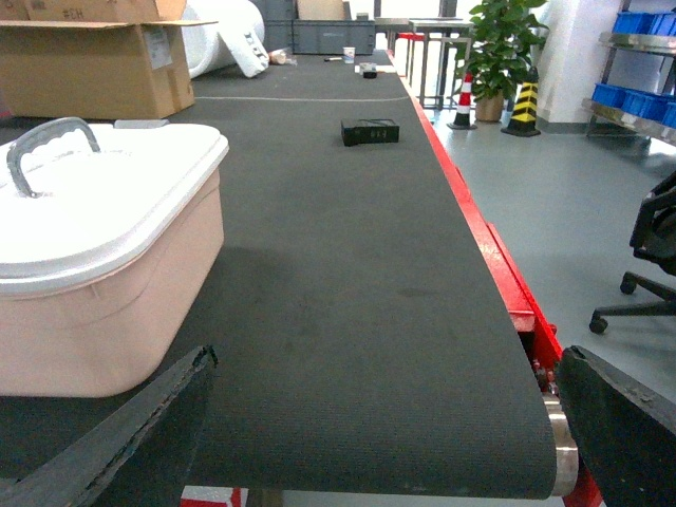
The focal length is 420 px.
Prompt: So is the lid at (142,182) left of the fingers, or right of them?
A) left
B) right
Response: A

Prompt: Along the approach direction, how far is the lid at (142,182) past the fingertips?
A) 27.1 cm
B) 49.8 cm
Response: A

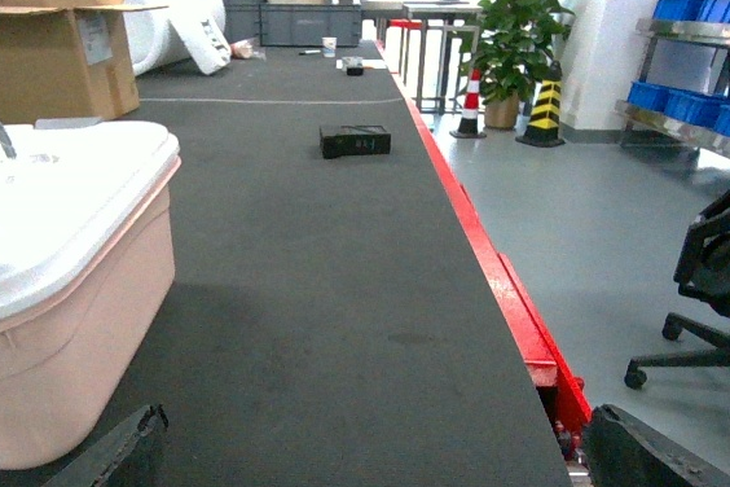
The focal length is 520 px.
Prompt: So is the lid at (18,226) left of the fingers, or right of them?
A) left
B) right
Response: A

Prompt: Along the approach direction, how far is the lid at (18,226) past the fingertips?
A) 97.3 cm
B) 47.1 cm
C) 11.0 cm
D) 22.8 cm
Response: D

